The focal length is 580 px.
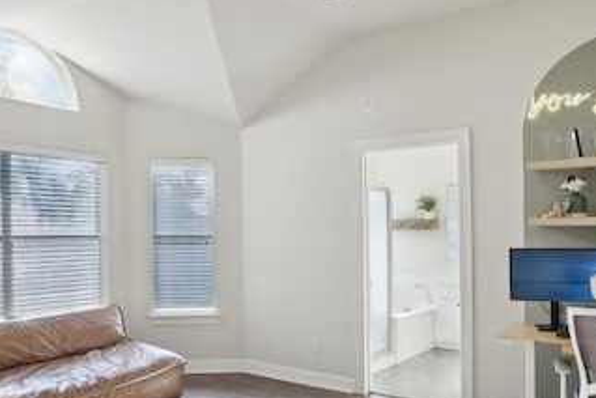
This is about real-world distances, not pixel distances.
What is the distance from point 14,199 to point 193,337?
2.08 m

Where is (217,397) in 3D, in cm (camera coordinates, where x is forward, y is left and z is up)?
(474, 68, -167)

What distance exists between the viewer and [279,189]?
215 inches

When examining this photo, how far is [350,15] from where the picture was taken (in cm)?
466

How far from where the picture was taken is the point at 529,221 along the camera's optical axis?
4.07m

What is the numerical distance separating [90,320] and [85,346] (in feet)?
0.82

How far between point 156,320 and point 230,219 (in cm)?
123

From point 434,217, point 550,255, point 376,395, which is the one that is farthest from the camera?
point 434,217

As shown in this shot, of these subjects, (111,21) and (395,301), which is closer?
(111,21)

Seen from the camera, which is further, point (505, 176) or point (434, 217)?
point (434, 217)

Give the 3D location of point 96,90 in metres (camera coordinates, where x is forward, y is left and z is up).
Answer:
(5.42, 1.89, 1.00)

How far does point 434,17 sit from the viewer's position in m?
4.68

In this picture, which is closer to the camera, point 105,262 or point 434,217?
point 105,262

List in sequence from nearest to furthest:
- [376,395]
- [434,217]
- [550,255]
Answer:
1. [550,255]
2. [376,395]
3. [434,217]

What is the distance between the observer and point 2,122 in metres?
4.68

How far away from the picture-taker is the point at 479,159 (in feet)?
14.6

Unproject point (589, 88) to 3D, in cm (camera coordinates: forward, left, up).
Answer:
(405, -192, 72)

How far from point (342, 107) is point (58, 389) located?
318 centimetres

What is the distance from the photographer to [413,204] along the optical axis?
7.24m

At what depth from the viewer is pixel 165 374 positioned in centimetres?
448

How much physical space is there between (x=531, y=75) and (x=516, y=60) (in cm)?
16

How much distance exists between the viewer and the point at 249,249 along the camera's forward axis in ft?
18.4

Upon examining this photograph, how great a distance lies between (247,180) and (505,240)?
245 cm
